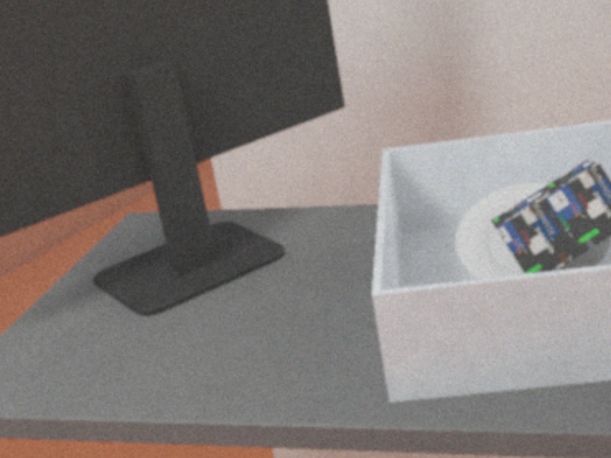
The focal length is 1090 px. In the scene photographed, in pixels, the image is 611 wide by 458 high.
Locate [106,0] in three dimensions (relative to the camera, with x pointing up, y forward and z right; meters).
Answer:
(0.271, 1.298, -0.237)

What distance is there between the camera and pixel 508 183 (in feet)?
4.59

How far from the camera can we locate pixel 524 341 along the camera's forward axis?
104.9cm

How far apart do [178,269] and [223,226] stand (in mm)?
147

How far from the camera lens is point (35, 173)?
51.27 inches

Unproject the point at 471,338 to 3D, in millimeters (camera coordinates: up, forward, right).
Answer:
(-105, 1052, 160)

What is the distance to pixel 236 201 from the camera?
6.663 ft

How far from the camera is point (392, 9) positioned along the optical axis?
5.846ft

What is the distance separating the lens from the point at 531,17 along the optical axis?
172.0 centimetres

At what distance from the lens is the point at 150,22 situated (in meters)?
1.34

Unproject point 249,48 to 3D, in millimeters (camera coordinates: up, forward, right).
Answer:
(236, 1425, -73)

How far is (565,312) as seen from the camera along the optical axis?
1032 millimetres

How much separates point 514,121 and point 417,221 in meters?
0.45

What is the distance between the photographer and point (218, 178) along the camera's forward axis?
202.1 centimetres
